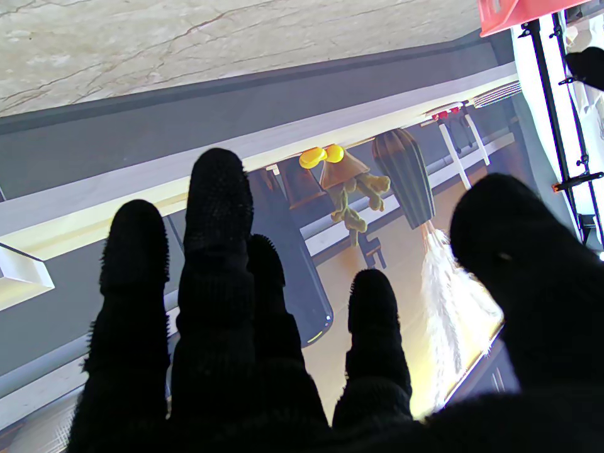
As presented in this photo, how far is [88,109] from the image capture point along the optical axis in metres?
0.37

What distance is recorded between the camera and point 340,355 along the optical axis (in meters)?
0.52

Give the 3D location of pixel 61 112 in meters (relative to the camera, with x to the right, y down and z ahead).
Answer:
(-0.265, -0.126, 0.354)

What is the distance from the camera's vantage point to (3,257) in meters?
0.31

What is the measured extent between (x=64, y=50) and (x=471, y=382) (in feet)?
2.69

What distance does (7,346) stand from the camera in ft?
0.98

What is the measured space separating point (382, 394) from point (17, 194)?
0.39 metres

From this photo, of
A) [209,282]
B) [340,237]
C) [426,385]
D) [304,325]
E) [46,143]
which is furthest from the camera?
[426,385]

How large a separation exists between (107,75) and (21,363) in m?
0.29

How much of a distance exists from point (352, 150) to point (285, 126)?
5.23 inches

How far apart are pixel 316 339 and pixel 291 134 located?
307mm

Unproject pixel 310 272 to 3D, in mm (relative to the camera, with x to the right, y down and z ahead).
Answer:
(11, 68, 509)

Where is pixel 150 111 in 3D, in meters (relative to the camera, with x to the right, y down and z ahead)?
(-0.191, -0.145, 0.414)

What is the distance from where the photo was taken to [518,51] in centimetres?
98.3

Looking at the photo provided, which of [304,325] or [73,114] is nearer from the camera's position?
[73,114]

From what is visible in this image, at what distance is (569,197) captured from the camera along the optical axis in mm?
1027

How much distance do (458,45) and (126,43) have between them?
0.82m

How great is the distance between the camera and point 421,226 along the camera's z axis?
68.2 cm

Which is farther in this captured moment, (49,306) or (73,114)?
(73,114)

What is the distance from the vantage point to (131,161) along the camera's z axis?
1.287 ft

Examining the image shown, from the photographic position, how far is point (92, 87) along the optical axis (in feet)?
1.11

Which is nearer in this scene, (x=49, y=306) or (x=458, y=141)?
(x=49, y=306)

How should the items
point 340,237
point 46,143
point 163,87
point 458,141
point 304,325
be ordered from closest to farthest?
1. point 46,143
2. point 163,87
3. point 304,325
4. point 340,237
5. point 458,141
